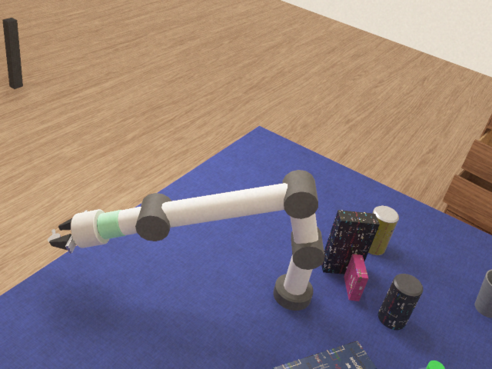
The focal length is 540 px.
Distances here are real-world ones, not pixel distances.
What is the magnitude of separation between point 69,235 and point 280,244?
1.776 feet

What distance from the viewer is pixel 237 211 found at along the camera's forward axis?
1.071m

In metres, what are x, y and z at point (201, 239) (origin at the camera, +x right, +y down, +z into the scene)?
(-0.114, 0.139, 1.368)

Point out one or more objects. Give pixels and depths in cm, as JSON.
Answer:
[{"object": "can", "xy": [400, 301], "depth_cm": 117.6}]

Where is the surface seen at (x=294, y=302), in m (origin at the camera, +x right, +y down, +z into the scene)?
(0.107, 0.264, 1.208)

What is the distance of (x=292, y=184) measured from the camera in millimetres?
1061

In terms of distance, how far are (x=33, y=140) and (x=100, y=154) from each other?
391 mm

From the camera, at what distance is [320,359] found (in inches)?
41.19

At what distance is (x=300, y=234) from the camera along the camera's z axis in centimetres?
111.7

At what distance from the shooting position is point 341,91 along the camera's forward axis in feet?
14.097

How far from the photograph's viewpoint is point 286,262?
1.351 meters

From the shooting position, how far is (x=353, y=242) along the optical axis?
128.6 centimetres

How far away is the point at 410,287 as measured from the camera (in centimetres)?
117.2

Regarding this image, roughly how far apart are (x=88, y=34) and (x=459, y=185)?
316.6 cm

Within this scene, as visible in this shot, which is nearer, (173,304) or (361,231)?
(173,304)

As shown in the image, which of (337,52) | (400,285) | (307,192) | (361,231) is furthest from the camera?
(337,52)

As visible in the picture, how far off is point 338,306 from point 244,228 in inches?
12.75

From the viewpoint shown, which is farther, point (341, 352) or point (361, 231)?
point (361, 231)
